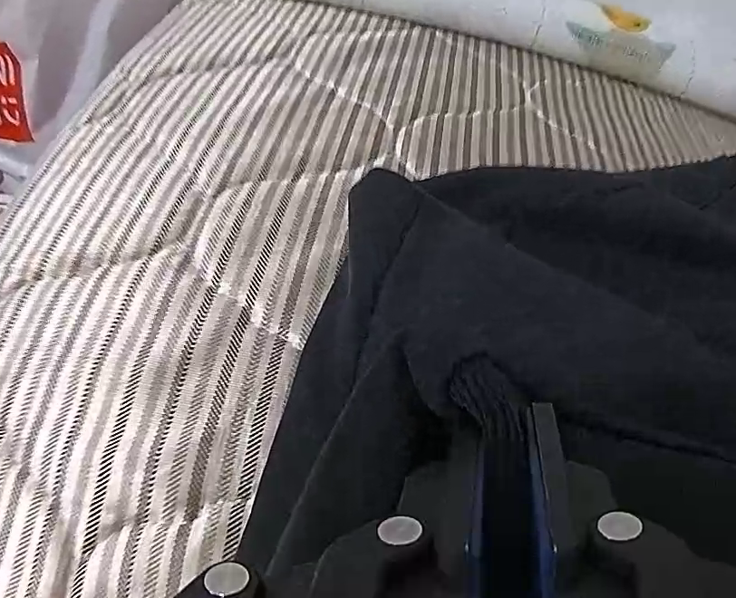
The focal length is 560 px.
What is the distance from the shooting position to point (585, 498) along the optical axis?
0.084 m

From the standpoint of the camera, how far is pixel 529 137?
294 millimetres

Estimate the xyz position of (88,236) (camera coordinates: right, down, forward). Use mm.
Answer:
(-121, -25, 217)

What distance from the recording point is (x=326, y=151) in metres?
0.265

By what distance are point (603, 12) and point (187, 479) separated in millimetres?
385

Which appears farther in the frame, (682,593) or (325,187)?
(325,187)

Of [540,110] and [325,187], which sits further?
[540,110]

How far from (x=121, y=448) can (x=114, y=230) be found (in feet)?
0.315

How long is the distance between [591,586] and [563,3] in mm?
383

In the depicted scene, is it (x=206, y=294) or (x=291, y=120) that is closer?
(x=206, y=294)

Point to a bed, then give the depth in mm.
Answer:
(81, 284), 204 mm

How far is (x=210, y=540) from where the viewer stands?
0.154 metres

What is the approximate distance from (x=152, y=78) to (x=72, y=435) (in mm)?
207

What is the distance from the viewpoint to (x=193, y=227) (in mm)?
228

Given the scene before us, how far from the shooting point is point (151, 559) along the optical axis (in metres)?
0.148

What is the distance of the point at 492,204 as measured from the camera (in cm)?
21.9

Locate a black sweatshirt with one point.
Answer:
[689, 303]

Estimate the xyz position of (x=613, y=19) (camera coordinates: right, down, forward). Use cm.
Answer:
(16.7, -20.3, 33.7)

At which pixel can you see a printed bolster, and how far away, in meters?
(597, 29), 0.334 meters

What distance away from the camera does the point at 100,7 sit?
1.107ft
